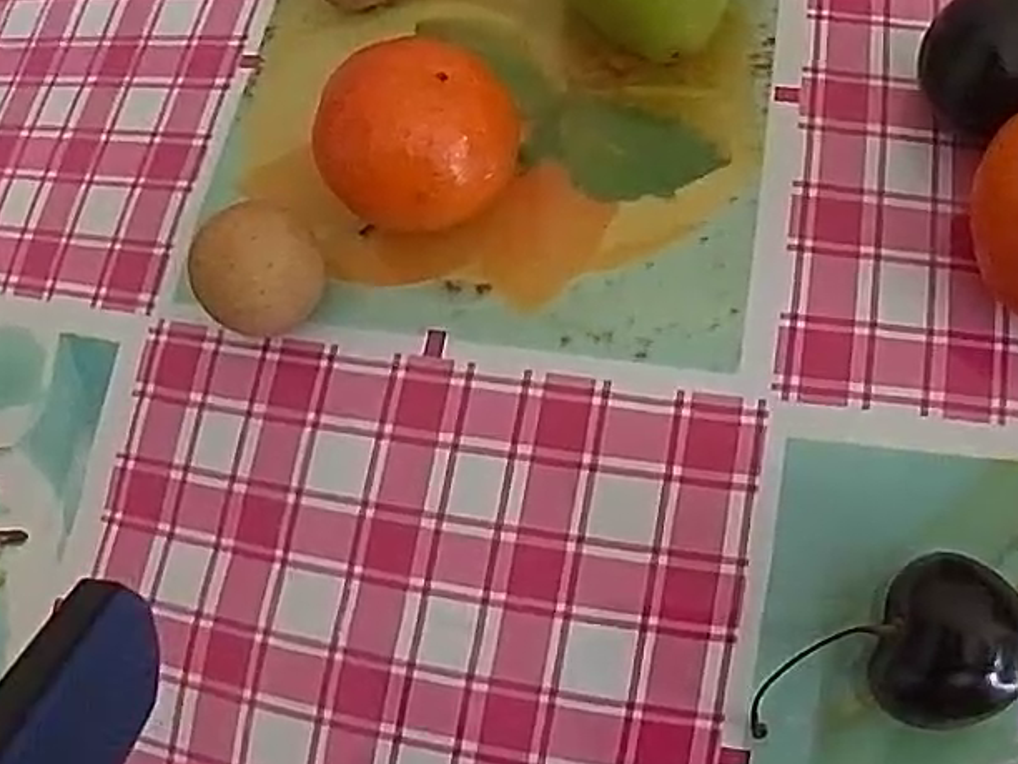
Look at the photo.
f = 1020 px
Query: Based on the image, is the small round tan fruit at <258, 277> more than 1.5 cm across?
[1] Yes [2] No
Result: 1
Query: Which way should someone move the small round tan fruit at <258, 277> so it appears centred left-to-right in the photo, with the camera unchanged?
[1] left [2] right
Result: 2
